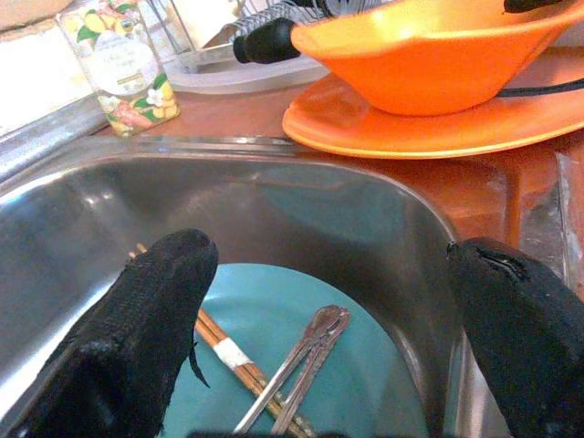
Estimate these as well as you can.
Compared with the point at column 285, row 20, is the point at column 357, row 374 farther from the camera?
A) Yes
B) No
B
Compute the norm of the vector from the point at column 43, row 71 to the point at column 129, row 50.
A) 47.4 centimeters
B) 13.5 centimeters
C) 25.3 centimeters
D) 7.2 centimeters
B
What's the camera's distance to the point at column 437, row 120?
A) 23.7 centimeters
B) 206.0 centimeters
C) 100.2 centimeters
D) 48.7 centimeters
A
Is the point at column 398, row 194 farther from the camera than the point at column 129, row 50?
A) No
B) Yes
A
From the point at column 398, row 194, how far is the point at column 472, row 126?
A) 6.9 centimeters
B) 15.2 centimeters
A
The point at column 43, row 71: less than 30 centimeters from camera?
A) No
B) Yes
A
